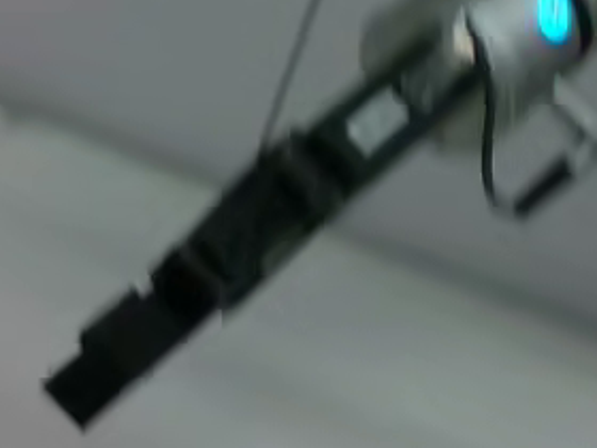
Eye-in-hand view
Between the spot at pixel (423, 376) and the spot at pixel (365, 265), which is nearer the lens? The spot at pixel (423, 376).
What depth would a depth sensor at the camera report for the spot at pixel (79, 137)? 914 millimetres.
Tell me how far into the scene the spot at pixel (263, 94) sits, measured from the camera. 878 millimetres.
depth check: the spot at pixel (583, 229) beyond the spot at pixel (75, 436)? Yes.
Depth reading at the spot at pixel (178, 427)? 570 millimetres.
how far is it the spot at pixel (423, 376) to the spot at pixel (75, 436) 250 millimetres.
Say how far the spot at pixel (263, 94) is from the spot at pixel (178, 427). 357 millimetres.
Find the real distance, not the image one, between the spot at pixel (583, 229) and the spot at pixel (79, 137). 351 millimetres.
